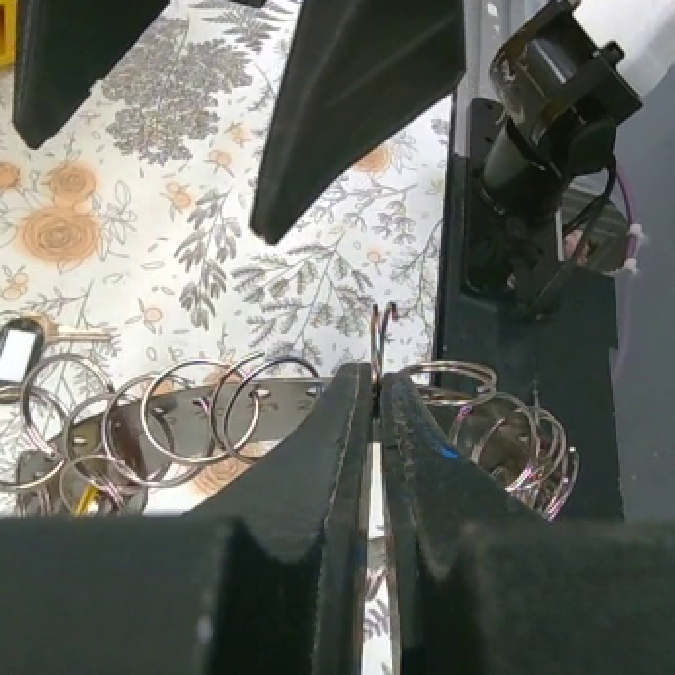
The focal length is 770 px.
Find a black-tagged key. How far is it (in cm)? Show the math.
Location: (18, 346)
Edge pixels: (6, 385), (28, 318)
Apparent size = √((28 - 6)² + (385 - 318)²) = 71 px
Real size ≈ 3.8 cm
Distance from the camera = focal length · real size / apparent size = 770 · 3.8 / 71 = 41.2 cm
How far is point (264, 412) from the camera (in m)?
0.426
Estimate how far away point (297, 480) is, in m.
0.090
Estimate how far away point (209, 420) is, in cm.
41.1
